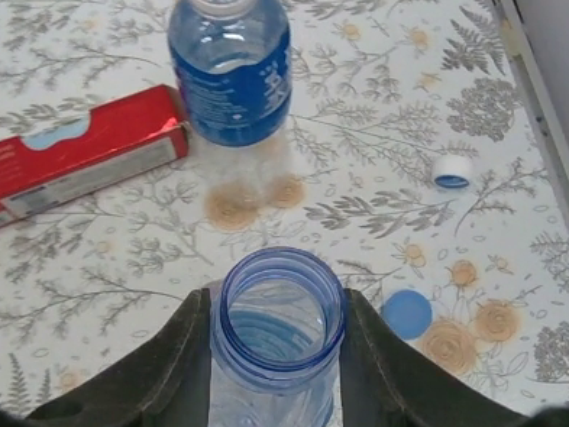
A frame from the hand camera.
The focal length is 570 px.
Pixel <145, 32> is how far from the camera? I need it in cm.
48.2 cm.
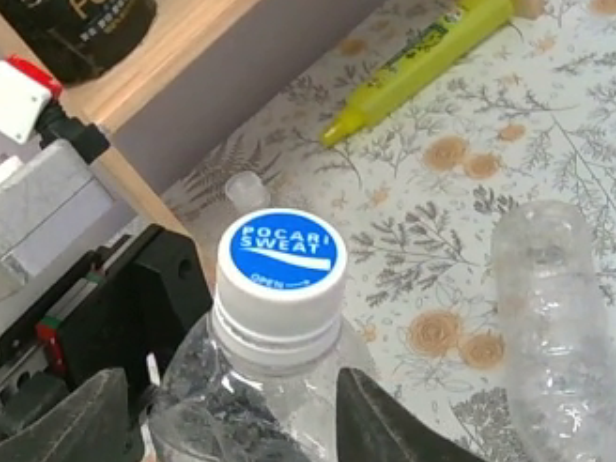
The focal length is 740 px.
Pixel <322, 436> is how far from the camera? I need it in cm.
18.5 cm.
